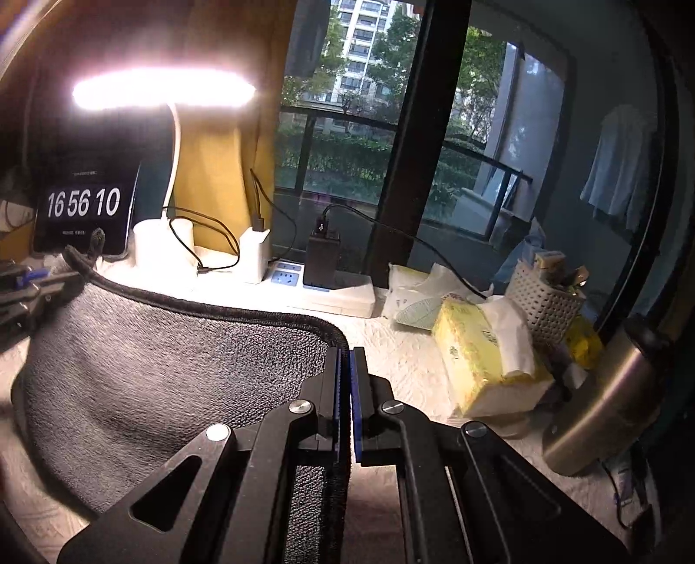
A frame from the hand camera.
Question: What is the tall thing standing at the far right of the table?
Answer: It's a metallic, bronze-coloured flask with a dark lid.

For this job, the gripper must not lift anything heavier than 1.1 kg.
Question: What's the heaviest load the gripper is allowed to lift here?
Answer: 1.1 kg

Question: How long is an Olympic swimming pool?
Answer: 50 metres

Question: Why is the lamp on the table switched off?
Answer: The lamp is actually switched on and shining brightly.

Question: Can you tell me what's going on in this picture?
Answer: A black two-jawed gripper reaches over a table with a dark grey cloth, a lit lamp, a clock display, tissues and a metal flask, beside a window looking out on greenery and a building.

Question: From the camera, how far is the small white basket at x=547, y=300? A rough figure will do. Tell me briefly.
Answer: 27 cm or so.

